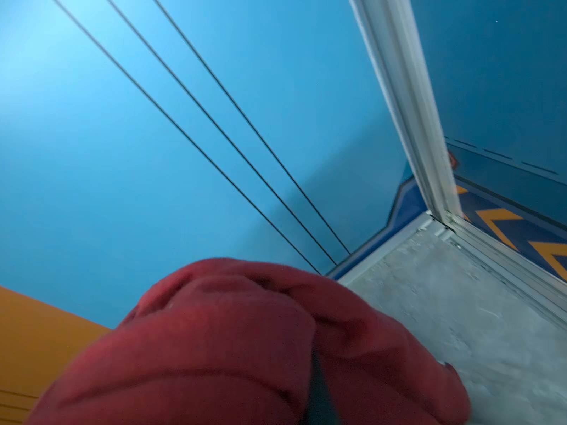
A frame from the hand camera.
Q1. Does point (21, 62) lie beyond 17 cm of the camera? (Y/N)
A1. Y

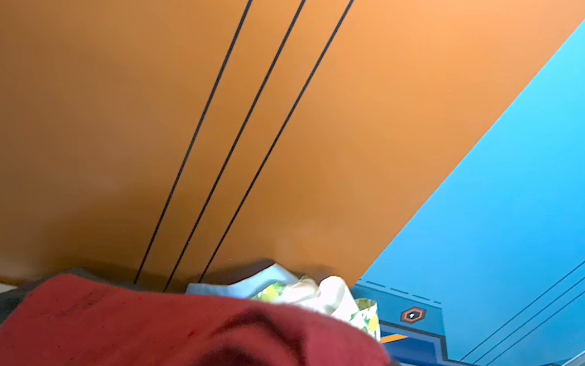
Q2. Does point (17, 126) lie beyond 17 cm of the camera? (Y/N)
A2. Y

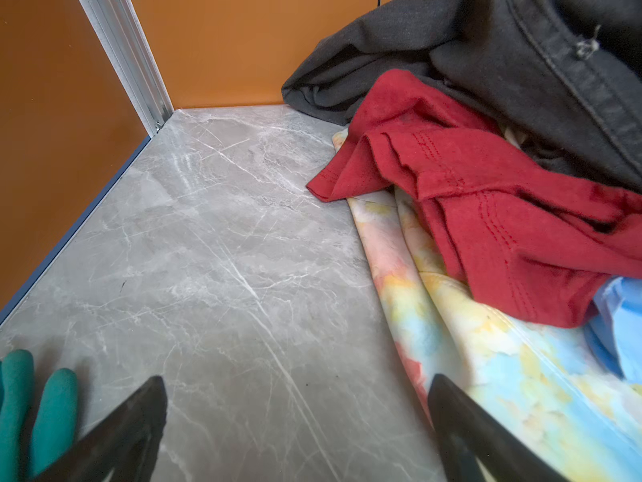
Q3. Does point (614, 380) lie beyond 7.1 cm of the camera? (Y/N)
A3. Y

